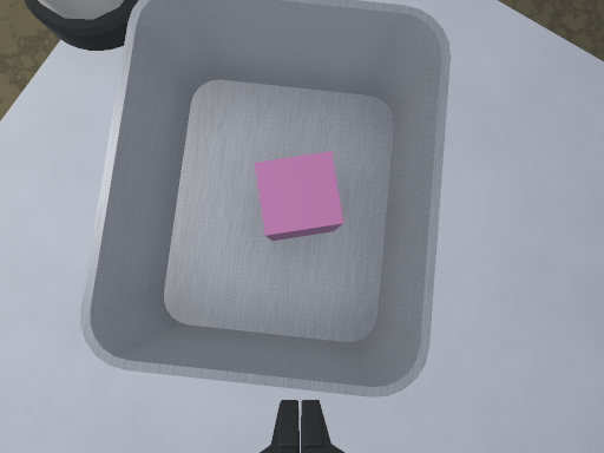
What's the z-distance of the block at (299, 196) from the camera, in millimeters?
188 mm

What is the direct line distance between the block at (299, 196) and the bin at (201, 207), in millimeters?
84 mm

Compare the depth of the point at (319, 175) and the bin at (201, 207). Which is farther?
the bin at (201, 207)

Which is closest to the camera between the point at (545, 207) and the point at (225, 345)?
the point at (225, 345)

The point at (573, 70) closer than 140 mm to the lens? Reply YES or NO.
NO

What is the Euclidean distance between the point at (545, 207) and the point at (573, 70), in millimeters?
102 mm

